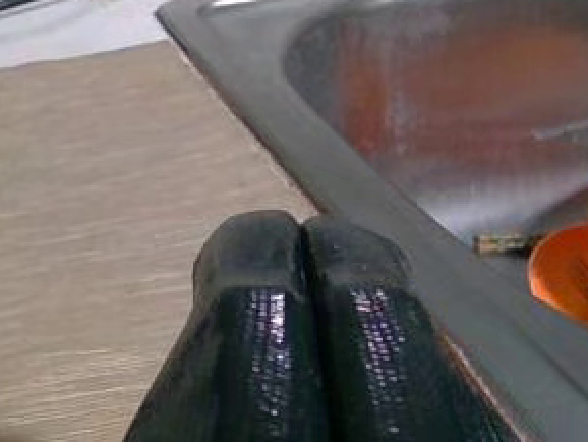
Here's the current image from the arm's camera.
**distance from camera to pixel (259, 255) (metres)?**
0.083 metres

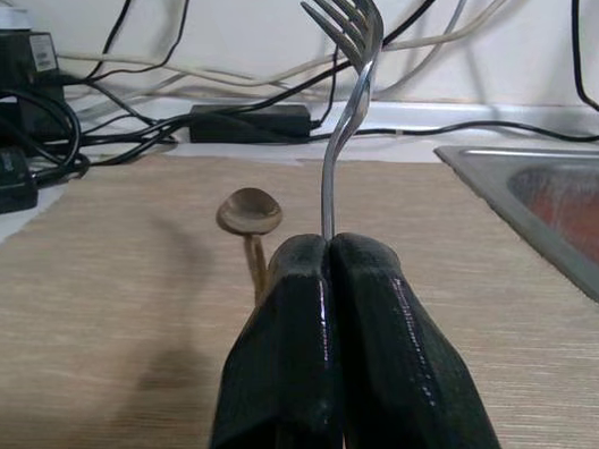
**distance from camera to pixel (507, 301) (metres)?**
0.238 metres

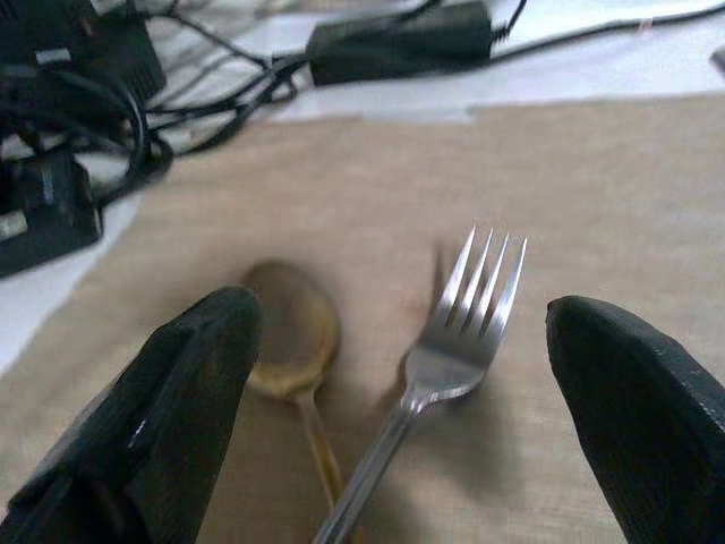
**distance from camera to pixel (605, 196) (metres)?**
0.204 metres

